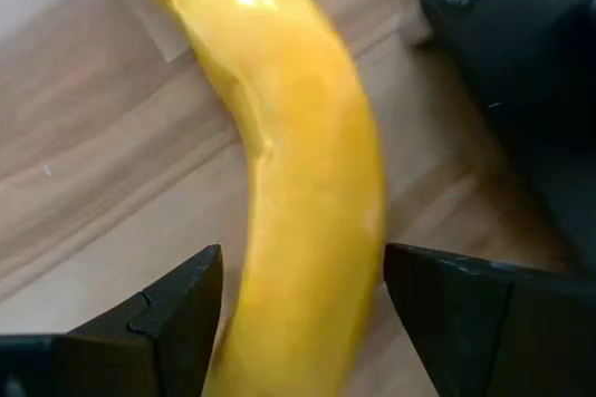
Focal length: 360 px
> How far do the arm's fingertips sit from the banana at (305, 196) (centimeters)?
Around 2.6 cm, I'd say.
